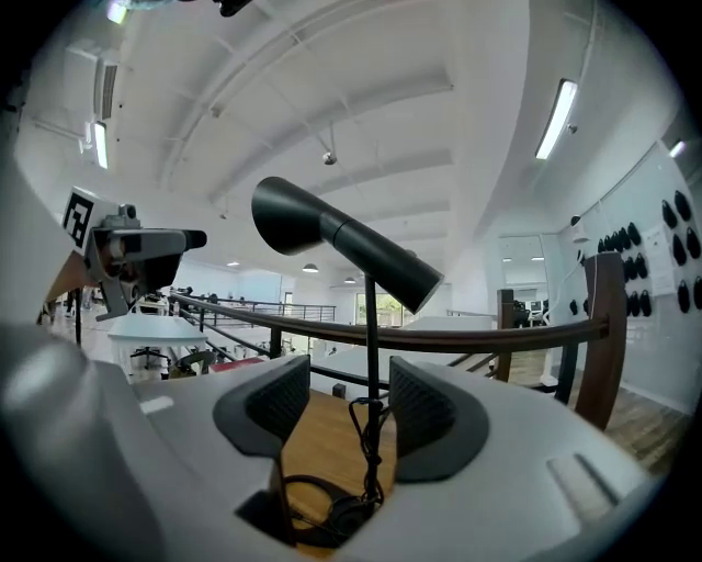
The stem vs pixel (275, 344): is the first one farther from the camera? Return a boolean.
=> False
